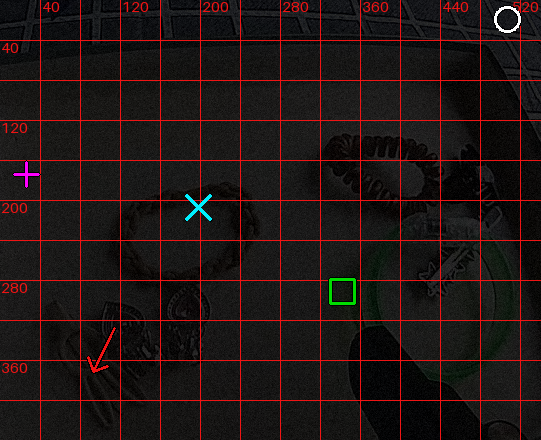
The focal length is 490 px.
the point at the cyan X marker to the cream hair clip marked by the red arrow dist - 8.5 cm.
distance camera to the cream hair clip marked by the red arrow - 17.5 cm.
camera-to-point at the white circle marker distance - 34.4 cm.
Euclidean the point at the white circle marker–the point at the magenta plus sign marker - 36.7 cm.
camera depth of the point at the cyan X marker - 21.8 cm.
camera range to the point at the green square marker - 21.4 cm.
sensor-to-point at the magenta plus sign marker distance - 21.1 cm.
